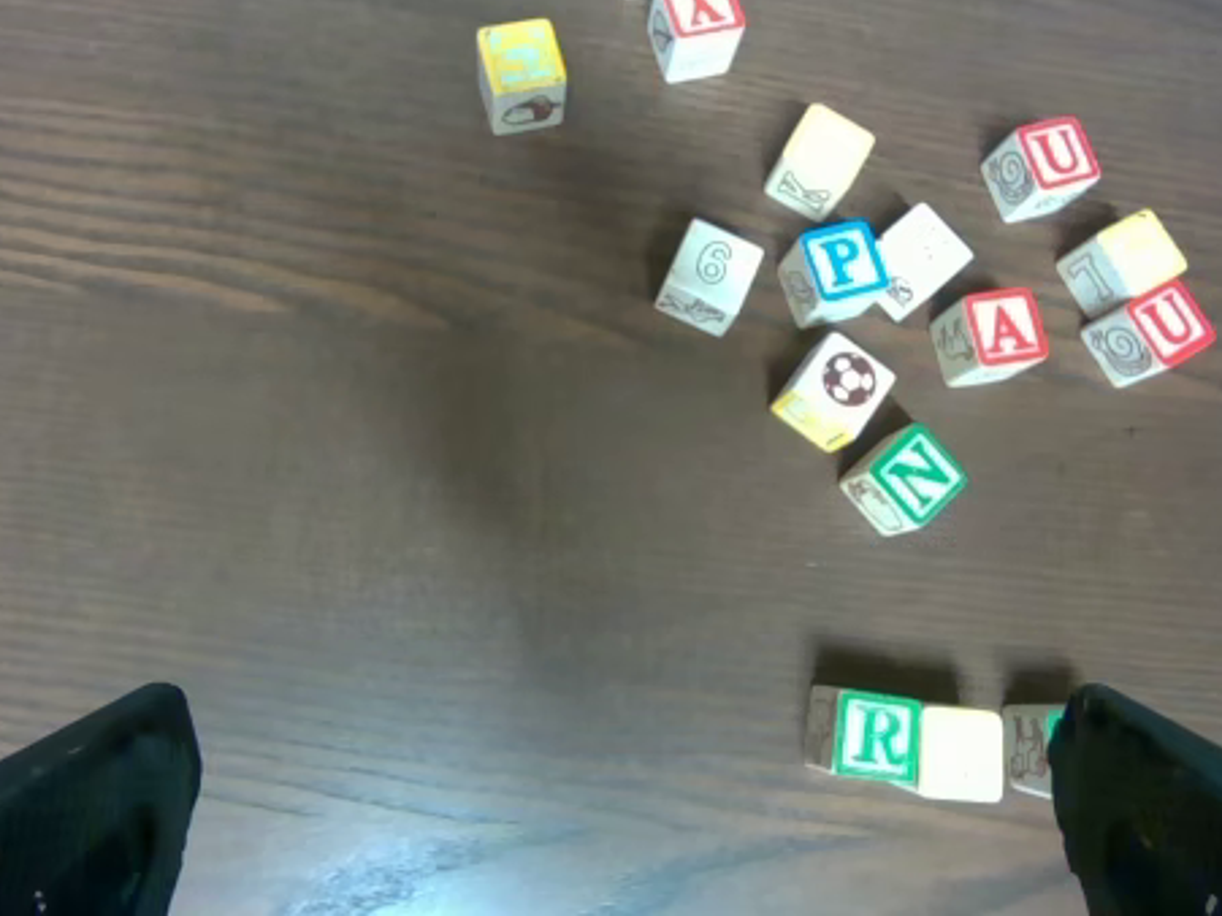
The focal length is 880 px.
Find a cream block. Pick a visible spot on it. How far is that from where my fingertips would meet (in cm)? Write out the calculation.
Where the fingertips would meet: pixel (607, 741), depth: about 9.5 cm
Cream block: pixel (960, 752), depth: about 30.1 cm
Forward = object depth - fingertip depth = 30.1 - 9.5 = 20.6 cm
Right of the fingertips: about 11.9 cm
Down from the fingertips: about 7.7 cm
Total distance = sqrt(forward^2 + right^2 + down^2) = sqrt(20.6^2 + 11.9^2 + 7.7^2) = 25.0 cm
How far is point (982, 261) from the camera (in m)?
0.38
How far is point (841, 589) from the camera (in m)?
0.34
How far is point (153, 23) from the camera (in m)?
0.36
